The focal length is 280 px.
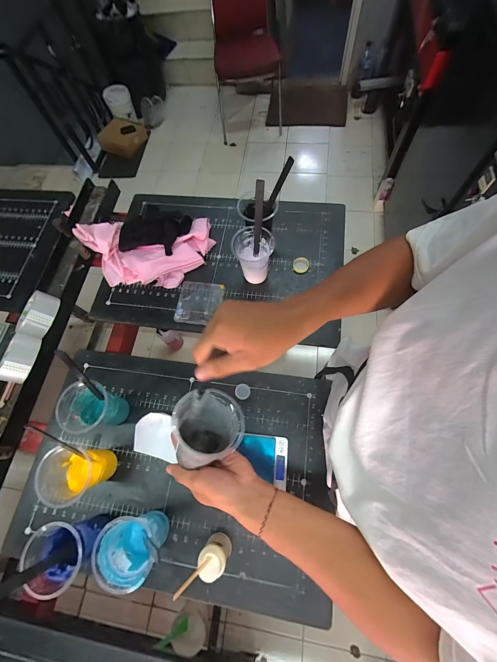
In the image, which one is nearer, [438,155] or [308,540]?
[308,540]

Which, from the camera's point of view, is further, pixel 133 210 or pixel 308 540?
pixel 133 210

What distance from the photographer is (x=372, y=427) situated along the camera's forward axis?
33.3 centimetres

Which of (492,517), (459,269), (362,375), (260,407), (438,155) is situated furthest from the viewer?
(438,155)

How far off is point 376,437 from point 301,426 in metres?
0.228

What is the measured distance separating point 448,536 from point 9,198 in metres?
1.250

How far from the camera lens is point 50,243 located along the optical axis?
742mm

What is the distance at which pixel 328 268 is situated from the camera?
0.659 metres

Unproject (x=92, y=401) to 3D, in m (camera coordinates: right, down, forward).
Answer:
(-0.307, 0.139, 0.544)

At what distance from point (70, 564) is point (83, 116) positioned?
2590 millimetres

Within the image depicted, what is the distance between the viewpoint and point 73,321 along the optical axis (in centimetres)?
156.2

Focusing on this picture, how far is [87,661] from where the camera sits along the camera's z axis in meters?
0.441

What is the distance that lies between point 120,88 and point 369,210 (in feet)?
6.682

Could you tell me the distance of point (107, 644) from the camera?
0.451 metres

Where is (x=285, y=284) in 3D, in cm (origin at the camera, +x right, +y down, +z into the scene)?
(8.8, -11.0, 65.4)

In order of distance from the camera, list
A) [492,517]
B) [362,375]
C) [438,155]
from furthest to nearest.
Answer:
1. [438,155]
2. [362,375]
3. [492,517]

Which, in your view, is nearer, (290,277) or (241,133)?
(290,277)

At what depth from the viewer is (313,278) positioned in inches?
25.55

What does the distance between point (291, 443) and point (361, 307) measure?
0.311 metres

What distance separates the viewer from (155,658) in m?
0.440

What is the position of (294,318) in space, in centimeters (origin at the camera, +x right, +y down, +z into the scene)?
(5.0, -1.3, 29.7)

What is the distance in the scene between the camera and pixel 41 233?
0.774 meters

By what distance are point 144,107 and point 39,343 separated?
238.0 centimetres
